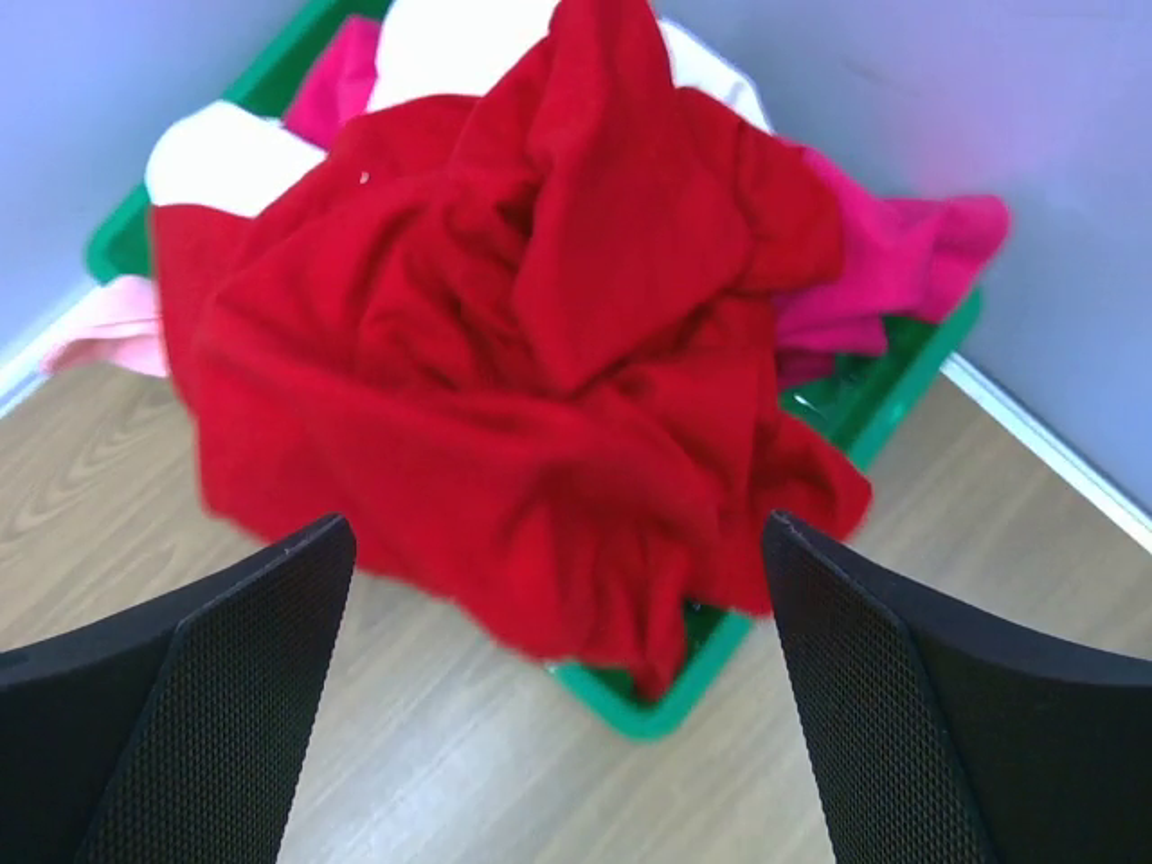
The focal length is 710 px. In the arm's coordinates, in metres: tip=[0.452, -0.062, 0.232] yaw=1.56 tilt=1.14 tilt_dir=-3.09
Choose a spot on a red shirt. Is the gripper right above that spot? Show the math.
Red shirt: at (522, 342)
Going straight down, the gripper lands at: (607, 572)
Gap right in the picture ≈ -0.022 m
Gap up in the picture ≈ 0.074 m
Picture right, in the arm's axes = (cos(yaw), sin(yaw)) = (cos(1.56), sin(1.56)) = (0.011, 1.000)
Picture up, in the arm's axes = (-sin(yaw), cos(yaw)) = (-1.000, 0.011)
Move = gap right × picture right + gap up × picture up = -0.022 × (0.011, 1.000) + 0.074 × (-1.000, 0.011) = (-0.074, -0.021) m
Goal = tip + move = (0.452, -0.062) + (-0.074, -0.021) = (0.378, -0.083) m
Length of the move = √((-0.074)² + (-0.021)²) = 0.077 m
Lined up (within 0.02 m)? 0.077 ≥ 0.02, so no
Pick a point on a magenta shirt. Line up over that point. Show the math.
Magenta shirt: at (882, 270)
Going straight down, the gripper lands at: (607, 572)
Gap right in the picture ≈ 0.116 m
Gap up in the picture ≈ 0.120 m
Picture right, in the arm's axes = (cos(yaw), sin(yaw)) = (cos(1.56), sin(1.56)) = (0.011, 1.000)
Picture up, in the arm's axes = (-sin(yaw), cos(yaw)) = (-1.000, 0.011)
Move = gap right × picture right + gap up × picture up = 0.116 × (0.011, 1.000) + 0.120 × (-1.000, 0.011) = (-0.119, 0.117) m
Goal = tip + move = (0.452, -0.062) + (-0.119, 0.117) = (0.333, 0.055) m
Length of the move = √((-0.119)² + 0.117²) = 0.167 m
Lined up before the move (within 0.02 m)? 0.167 ≥ 0.02, so no
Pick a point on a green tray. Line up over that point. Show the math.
Green tray: at (648, 711)
Going straight down, the gripper lands at: (607, 572)
Gap right in the picture ≈ 0.013 m
Gap up in the picture ≈ -0.052 m
Picture right, in the arm's axes = (cos(yaw), sin(yaw)) = (cos(1.56), sin(1.56)) = (0.011, 1.000)
Picture up, in the arm's axes = (-sin(yaw), cos(yaw)) = (-1.000, 0.011)
Move = gap right × picture right + gap up × picture up = 0.013 × (0.011, 1.000) + (-0.052) × (-1.000, 0.011) = (0.052, 0.012) m
Goal = tip + move = (0.452, -0.062) + (0.052, 0.012) = (0.504, -0.050) m
Length of the move = √(0.052² + 0.012²) = 0.053 m
Lined up before the move (within 0.02 m)? 0.053 ≥ 0.02, so no
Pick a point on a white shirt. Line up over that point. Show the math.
White shirt: at (450, 45)
Going straight down, the gripper lands at: (607, 572)
Gap right in the picture ≈ -0.051 m
Gap up in the picture ≈ 0.198 m
Picture right, in the arm's axes = (cos(yaw), sin(yaw)) = (cos(1.56), sin(1.56)) = (0.011, 1.000)
Picture up, in the arm's axes = (-sin(yaw), cos(yaw)) = (-1.000, 0.011)
Move = gap right × picture right + gap up × picture up = -0.051 × (0.011, 1.000) + 0.198 × (-1.000, 0.011) = (-0.199, -0.049) m
Goal = tip + move = (0.452, -0.062) + (-0.199, -0.049) = (0.253, -0.111) m
Length of the move = √((-0.199)² + (-0.049)²) = 0.205 m
Lined up before the move (within 0.02 m)? 0.205 ≥ 0.02, so no
